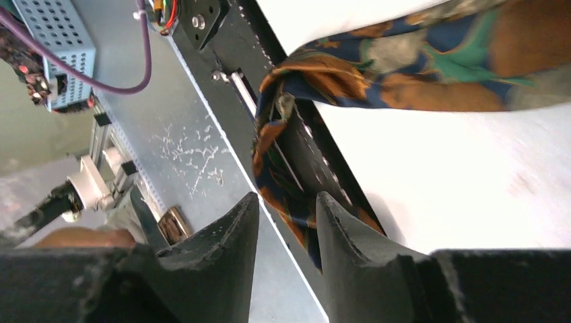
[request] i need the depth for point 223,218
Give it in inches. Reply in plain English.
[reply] Looks like 4.2 inches.
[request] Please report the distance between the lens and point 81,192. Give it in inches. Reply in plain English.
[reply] Its depth is about 31.0 inches.
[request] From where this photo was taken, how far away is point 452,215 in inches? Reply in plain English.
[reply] That's 7.9 inches.
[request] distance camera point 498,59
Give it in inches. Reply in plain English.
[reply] Roughly 5.8 inches.
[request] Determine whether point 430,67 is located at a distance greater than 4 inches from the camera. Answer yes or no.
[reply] Yes
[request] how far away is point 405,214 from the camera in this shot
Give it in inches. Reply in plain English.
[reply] 8.9 inches.
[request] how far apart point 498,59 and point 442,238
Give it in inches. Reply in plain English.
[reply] The distance is about 5.0 inches.
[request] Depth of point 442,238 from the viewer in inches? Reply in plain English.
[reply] Roughly 8.4 inches from the viewpoint.
